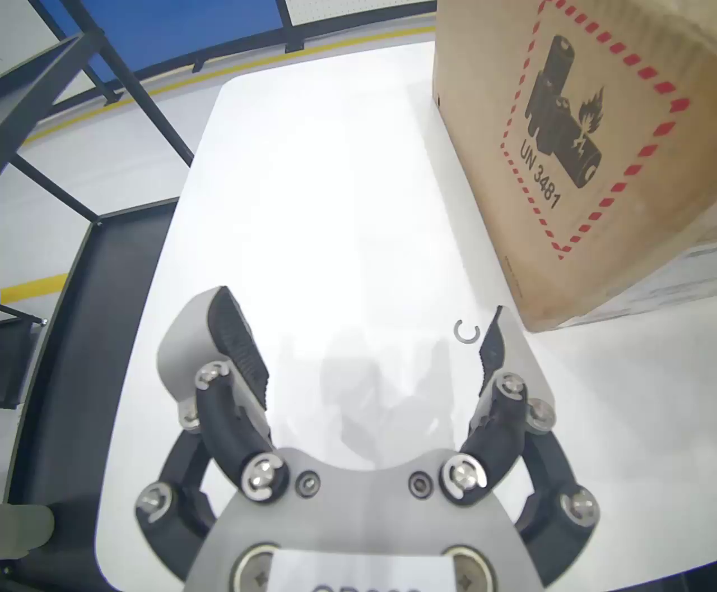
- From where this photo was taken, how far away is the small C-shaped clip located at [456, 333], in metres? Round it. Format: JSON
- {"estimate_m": 0.19}
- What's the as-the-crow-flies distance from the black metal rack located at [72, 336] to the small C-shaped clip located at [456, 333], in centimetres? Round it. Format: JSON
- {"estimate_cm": 76}
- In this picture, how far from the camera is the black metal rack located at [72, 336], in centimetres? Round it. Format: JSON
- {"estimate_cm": 53}
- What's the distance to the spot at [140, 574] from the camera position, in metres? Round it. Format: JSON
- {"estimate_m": 0.15}
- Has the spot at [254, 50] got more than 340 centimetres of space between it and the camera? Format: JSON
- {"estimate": false}
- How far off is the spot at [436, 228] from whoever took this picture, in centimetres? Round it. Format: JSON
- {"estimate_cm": 24}
